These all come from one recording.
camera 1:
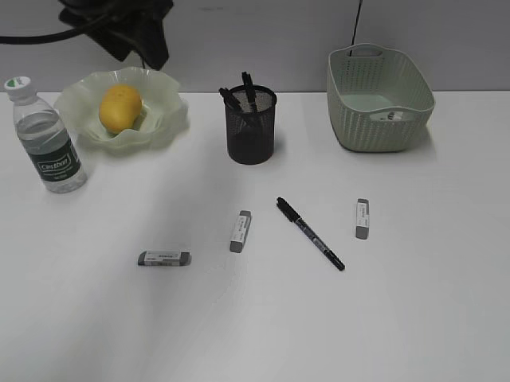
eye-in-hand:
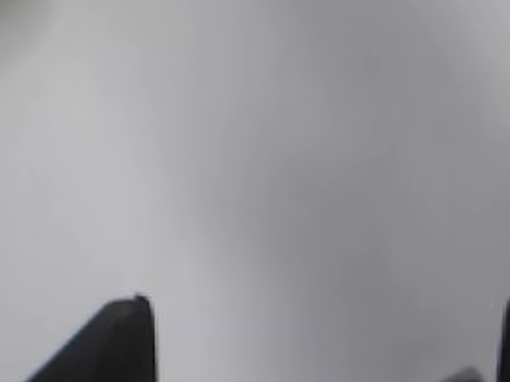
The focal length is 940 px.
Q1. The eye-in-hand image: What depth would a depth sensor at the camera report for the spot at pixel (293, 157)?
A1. 35.6 centimetres

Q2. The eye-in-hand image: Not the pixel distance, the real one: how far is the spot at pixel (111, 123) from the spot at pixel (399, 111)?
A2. 10.9 centimetres

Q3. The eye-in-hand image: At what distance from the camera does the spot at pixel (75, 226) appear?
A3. 35.9 centimetres

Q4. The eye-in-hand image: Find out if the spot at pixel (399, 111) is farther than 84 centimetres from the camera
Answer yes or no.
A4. no

